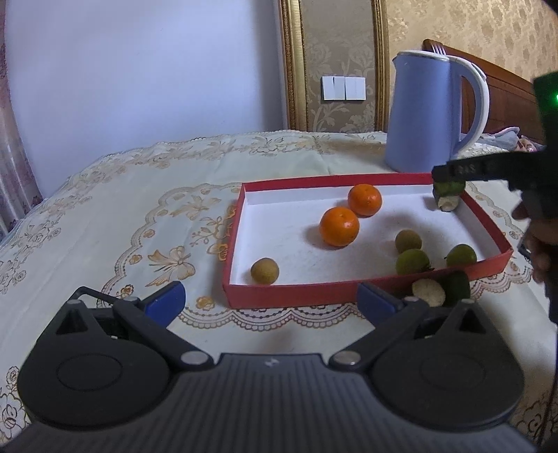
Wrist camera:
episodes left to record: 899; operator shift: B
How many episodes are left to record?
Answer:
There are 899 episodes left to record.
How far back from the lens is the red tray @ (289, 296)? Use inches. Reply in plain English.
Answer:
The distance between the lens and the red tray @ (289, 296) is 8.3 inches.
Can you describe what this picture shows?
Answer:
A table with a floral cloth holds a red-rimmed tray of oranges and greenish-brown fruit-like items, with a blue pitcher behind it and black gripper parts in view.
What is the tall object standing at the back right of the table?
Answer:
A blue pitcher
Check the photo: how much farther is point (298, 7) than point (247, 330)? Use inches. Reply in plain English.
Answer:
Relative to the camera, point (298, 7) is deeper than point (247, 330) by 20.5 inches.
